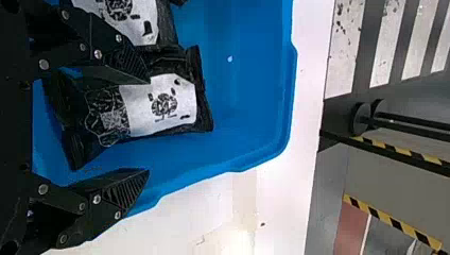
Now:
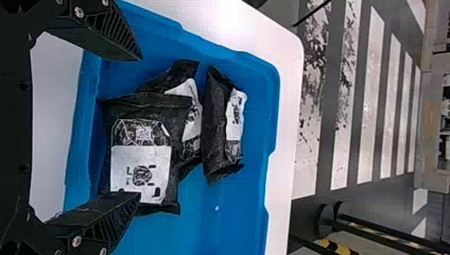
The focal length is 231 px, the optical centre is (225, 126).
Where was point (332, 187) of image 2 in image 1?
[372, 84]
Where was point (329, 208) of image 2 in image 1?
[366, 107]
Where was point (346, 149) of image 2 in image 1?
[393, 40]
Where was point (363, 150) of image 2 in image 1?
[414, 42]
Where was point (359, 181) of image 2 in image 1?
[404, 76]
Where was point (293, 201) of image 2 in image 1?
[326, 100]
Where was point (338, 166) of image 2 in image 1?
[380, 60]
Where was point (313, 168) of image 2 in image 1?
[351, 63]
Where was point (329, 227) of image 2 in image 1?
[365, 125]
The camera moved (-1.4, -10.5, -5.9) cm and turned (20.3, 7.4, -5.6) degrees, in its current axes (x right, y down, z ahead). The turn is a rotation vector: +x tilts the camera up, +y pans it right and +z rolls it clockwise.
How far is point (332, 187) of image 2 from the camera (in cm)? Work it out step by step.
Match in image 1: (372, 84)
Lens distortion: small
With the camera's turn undone = (372, 84) rotated by (-20.3, -7.4, 5.6) degrees = (333, 179)
Parallax in y = 179 - 187 = -8 px, too small to triangulate
Estimated depth: about 237.4 cm
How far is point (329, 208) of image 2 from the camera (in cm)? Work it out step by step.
Match in image 1: (366, 107)
Lens distortion: small
With the camera's turn undone = (366, 107) rotated by (-20.3, -7.4, 5.6) degrees = (330, 201)
Parallax in y = 201 - 208 = -7 px, too small to triangulate
Estimated depth: about 226.3 cm
